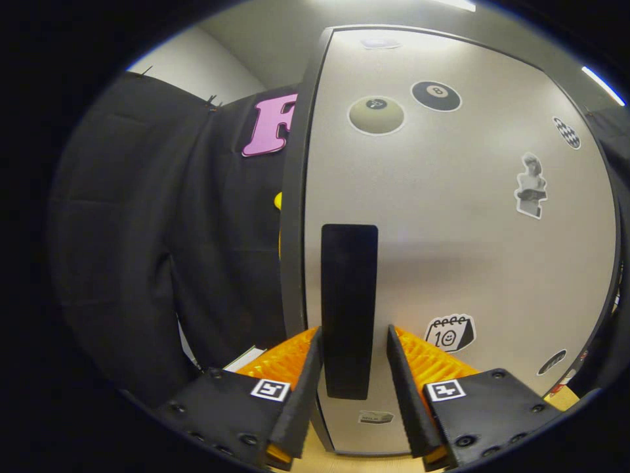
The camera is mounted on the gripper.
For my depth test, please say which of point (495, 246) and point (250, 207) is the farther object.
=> Point (250, 207).
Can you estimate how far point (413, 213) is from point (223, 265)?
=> Approx. 709 mm.
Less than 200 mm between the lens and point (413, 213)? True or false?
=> True.
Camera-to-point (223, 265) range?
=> Approx. 703 mm.
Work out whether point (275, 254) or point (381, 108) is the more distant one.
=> Point (275, 254).
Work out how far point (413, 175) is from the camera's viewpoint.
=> Approx. 122 mm.
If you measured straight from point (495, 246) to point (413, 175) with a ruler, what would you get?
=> Approx. 81 mm.
